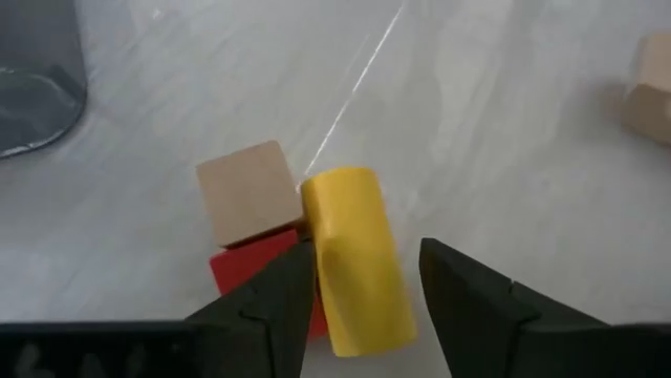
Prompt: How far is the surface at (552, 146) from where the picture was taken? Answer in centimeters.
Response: Maybe 15.5cm.

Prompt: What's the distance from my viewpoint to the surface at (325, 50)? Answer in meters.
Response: Around 0.163m.

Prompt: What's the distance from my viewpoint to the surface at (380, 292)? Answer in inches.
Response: Maybe 4.0in.

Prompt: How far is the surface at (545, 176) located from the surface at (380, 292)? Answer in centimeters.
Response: Roughly 10.1cm.

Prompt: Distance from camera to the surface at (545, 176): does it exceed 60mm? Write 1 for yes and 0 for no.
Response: 1

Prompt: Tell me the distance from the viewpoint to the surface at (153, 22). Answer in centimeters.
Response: 16.3cm, roughly.

